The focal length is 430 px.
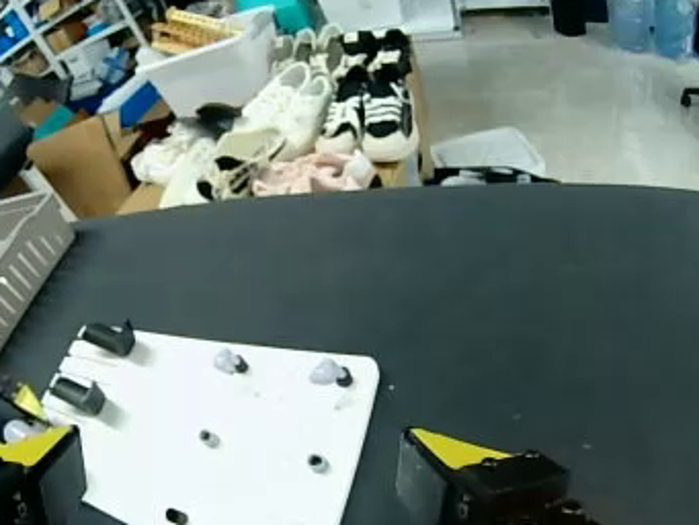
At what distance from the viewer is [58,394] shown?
29.1 cm

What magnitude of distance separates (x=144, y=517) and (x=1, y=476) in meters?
0.238

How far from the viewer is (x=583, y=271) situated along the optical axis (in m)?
0.302

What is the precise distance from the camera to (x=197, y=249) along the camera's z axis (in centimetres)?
42.5

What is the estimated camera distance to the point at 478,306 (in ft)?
1.004

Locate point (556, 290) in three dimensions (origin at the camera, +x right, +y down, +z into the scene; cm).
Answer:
(15.7, 1.9, 29.8)

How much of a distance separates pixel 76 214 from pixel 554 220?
1702 mm

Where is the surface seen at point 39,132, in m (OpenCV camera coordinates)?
(-2.135, -0.975, 2.395)

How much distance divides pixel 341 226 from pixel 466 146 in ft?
4.542

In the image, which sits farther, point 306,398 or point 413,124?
point 413,124

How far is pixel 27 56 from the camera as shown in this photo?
122.81 inches

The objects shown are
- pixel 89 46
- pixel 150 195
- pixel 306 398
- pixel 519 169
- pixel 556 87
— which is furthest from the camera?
pixel 89 46

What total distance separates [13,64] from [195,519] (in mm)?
5052

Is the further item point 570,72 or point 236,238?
point 570,72

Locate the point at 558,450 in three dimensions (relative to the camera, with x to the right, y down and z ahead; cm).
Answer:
(13.3, 10.8, 22.4)

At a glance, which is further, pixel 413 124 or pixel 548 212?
pixel 413 124

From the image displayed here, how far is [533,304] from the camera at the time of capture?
29.5 centimetres

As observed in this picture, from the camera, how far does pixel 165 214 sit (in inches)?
19.20

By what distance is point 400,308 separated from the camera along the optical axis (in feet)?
1.052

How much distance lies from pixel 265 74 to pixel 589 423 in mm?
1207

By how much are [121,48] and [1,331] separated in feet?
11.456

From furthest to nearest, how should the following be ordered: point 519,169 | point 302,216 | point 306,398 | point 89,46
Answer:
point 89,46 → point 519,169 → point 302,216 → point 306,398

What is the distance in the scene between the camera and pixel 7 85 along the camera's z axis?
3.361 meters
